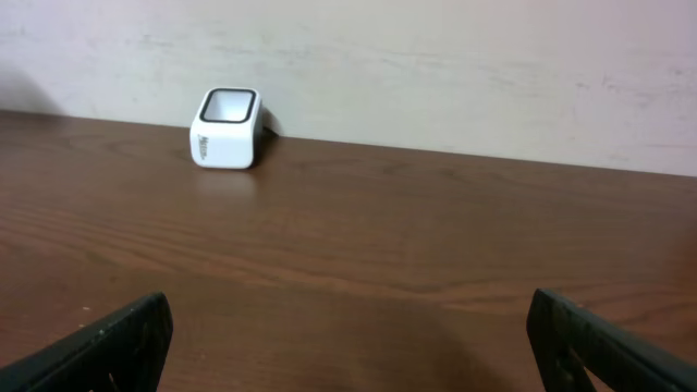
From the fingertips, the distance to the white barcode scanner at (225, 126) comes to 43.9 cm.
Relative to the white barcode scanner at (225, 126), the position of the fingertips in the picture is lower.
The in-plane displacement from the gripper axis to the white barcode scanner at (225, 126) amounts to 16.6 cm left and 4.5 cm down.
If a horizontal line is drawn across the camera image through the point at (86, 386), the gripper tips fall above it.
